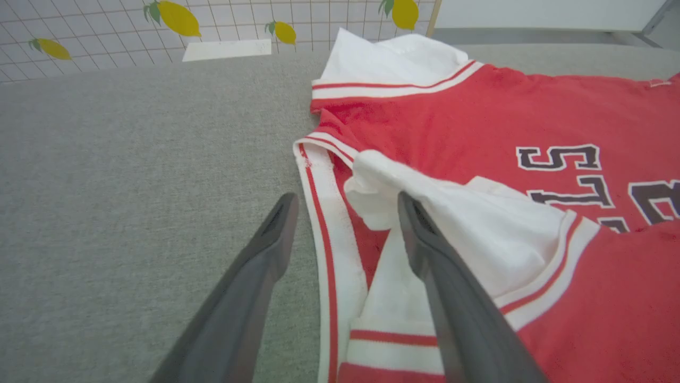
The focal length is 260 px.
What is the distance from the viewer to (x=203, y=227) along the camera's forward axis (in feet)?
0.463

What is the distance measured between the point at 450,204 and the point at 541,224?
60 mm

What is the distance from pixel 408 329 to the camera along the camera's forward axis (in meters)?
0.106

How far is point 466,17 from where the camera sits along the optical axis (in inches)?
36.12

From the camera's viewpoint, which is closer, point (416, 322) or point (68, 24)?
point (416, 322)

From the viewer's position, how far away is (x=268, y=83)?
0.746 feet

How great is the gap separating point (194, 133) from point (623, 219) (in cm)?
29.1

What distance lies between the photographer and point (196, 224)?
14.2cm

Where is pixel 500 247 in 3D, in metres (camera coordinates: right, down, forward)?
(0.072, 0.029, 0.114)

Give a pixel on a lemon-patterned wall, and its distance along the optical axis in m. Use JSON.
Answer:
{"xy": [176, 16], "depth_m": 0.611}

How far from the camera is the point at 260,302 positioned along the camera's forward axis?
7.0 cm

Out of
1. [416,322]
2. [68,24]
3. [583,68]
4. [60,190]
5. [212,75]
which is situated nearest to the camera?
[416,322]

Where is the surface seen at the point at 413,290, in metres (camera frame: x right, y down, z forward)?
(0.033, 0.048, 0.113)

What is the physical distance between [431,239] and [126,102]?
254mm

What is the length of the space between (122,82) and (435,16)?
0.779m

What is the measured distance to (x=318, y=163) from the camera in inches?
6.47

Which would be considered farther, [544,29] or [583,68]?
[544,29]

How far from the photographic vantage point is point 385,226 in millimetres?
134
